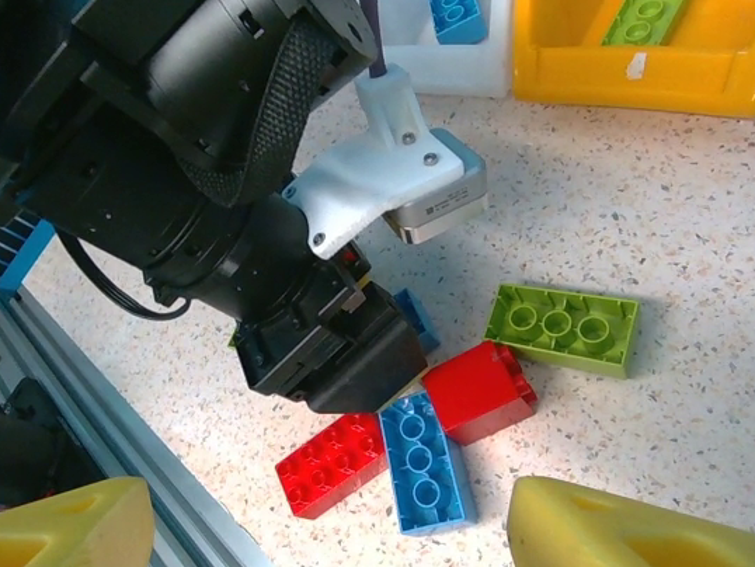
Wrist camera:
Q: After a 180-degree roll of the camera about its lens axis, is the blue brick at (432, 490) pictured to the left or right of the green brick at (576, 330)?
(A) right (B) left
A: A
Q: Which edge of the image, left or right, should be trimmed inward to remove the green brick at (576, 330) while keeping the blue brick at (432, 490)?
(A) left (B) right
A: B
